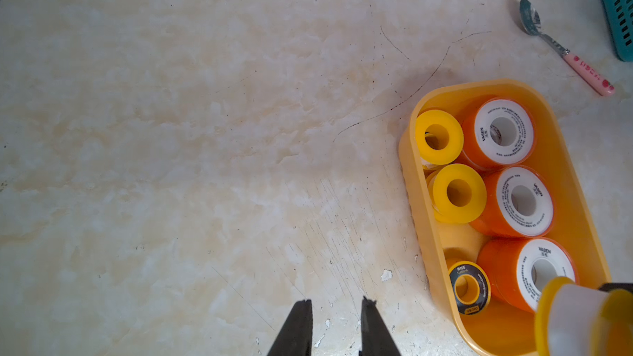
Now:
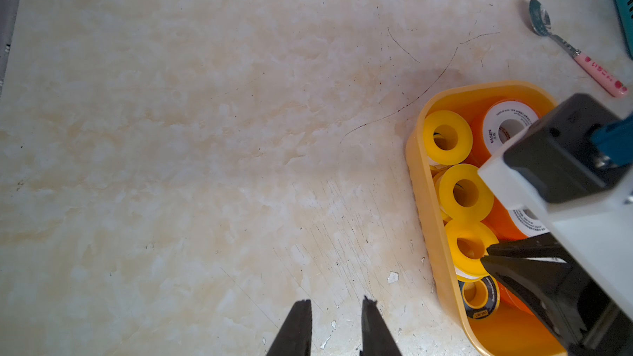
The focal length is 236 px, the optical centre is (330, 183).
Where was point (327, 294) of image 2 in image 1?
[321, 293]
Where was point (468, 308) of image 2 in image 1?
[460, 304]
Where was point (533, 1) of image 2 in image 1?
[523, 1]
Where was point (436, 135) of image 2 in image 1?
[427, 134]
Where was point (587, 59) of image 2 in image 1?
[576, 58]
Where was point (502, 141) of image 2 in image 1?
[493, 139]
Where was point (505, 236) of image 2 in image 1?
[498, 234]
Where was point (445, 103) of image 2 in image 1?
[437, 102]
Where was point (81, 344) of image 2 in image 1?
[70, 348]
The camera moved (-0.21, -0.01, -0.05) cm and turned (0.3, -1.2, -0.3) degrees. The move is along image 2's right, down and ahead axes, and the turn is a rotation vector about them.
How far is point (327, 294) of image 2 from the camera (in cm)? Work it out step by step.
Match in image 1: (321, 293)
Lens distortion: small, but non-square pixels can throw off triangulation
Depth ≈ 25.5 cm
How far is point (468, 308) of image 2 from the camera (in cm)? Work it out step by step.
Match in image 1: (460, 304)
Lens distortion: small, but non-square pixels can throw off triangulation
Depth ≈ 24.2 cm
